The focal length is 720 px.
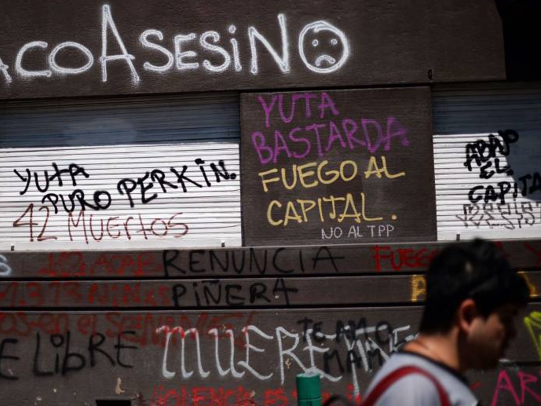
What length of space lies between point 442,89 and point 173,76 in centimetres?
275

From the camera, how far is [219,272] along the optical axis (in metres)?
7.11

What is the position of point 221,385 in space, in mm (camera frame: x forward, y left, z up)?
(7078, 490, -1806)

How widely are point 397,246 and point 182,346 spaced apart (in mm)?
2338

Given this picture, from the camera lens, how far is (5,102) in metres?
7.47

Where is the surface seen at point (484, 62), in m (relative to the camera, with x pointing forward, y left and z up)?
(7.18, -2.12, 1.40)

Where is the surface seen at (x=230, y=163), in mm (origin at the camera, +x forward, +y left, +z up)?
(7368, 414, 405)

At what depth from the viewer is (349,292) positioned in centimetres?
704

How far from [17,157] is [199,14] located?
244 cm

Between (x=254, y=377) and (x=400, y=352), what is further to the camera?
(x=254, y=377)

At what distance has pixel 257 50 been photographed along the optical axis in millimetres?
7222

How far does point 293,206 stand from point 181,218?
3.84ft

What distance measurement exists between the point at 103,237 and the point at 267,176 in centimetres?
185

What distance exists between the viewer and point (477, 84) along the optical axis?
7325 mm

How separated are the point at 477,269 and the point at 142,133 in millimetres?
5609

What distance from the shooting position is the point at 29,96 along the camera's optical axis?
24.1 ft

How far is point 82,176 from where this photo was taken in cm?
747

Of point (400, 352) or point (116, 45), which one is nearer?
point (400, 352)

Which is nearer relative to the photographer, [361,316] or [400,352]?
[400,352]

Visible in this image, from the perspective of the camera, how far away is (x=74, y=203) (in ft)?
24.5

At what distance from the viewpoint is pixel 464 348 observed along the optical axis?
227 cm
